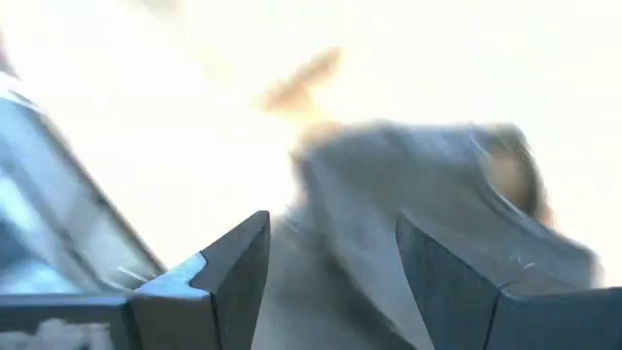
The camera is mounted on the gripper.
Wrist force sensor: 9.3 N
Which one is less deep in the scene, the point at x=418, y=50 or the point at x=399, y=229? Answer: The nearer one is the point at x=399, y=229.
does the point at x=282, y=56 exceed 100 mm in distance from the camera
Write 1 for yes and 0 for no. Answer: 1
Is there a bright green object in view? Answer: No, there isn't.
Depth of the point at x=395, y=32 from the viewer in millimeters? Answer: Roughly 189 mm.
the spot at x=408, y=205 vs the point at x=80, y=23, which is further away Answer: It would be the point at x=80, y=23.
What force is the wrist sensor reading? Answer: 9.3 N
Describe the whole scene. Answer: The photo is blurry, with two dark gripper fingers at the bottom and a large grey, soft-looking item beyond them. A small orange-tan shape shows against a very bright, whitish background. Something blue and grey runs along the left side.
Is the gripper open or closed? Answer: The gripper is open, with a clear gap between its two fingers.
